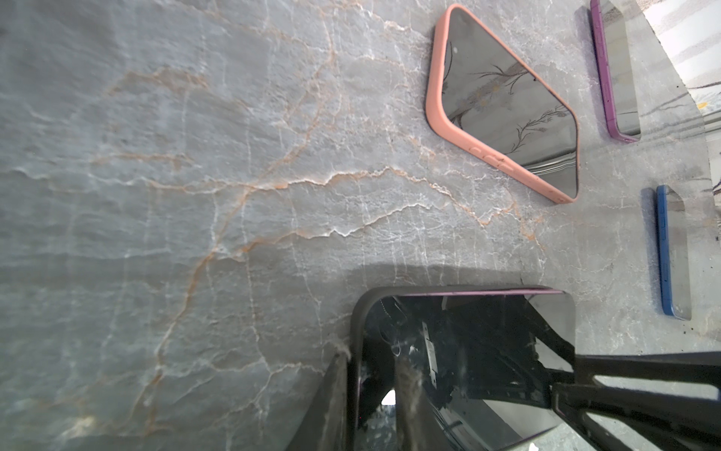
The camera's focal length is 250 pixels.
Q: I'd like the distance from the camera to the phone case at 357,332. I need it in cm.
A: Somewhere near 9.7 centimeters.
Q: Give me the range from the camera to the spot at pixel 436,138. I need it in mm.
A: 139 millimeters or so.
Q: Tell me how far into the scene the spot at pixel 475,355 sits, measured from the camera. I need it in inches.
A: Close to 4.6 inches.
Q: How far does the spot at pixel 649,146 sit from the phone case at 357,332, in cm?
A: ~45.5 centimeters
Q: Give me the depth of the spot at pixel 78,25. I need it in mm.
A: Roughly 74 millimeters.
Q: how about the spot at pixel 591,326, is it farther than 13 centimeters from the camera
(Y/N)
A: Y
